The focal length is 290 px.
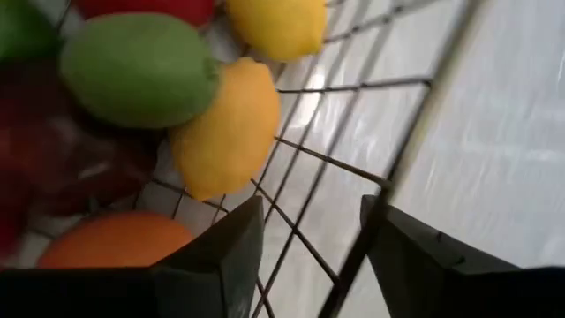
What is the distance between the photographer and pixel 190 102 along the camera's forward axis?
0.372 ft

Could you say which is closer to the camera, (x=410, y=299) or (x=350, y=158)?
(x=410, y=299)

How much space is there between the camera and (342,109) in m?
0.208

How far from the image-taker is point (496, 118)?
0.747 ft

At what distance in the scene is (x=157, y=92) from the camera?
107 mm

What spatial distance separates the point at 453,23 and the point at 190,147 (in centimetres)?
21.4

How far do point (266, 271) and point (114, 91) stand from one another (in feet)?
0.522

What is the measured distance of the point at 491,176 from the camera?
0.764 feet

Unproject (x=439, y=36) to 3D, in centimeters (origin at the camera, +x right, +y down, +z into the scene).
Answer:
(11.9, -9.3, 21.3)

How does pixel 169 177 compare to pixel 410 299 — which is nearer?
pixel 410 299

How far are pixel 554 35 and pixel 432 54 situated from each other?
0.353ft

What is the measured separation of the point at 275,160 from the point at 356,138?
0.205ft

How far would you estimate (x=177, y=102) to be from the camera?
11.1 cm

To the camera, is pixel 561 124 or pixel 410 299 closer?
pixel 410 299

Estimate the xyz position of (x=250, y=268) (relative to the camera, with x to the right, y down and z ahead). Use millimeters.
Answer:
(-9, 31, 82)

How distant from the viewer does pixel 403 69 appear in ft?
0.694

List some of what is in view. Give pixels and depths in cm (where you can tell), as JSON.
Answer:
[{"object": "green fruit", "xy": [137, 65], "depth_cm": 10.5}, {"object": "rim wire", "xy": [358, 247]}]

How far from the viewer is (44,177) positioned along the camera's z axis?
0.123 metres
